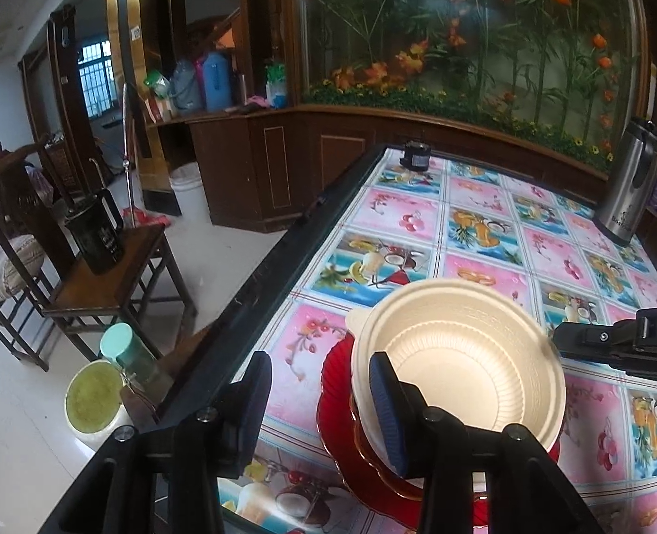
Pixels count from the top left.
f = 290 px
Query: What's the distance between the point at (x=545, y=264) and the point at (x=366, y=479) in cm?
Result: Around 37.6 cm
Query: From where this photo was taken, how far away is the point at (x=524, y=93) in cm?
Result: Around 90.8 cm
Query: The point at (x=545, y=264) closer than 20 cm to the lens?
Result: No
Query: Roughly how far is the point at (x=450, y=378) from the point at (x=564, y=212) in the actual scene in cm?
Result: Around 55.0 cm
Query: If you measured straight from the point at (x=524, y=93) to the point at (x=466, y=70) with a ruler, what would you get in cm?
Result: Around 28.7 cm
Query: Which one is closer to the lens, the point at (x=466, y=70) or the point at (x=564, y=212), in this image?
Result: The point at (x=564, y=212)
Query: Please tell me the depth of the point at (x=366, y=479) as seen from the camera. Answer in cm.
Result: Around 13.3 cm
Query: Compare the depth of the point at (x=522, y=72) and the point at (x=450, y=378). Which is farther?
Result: The point at (x=522, y=72)
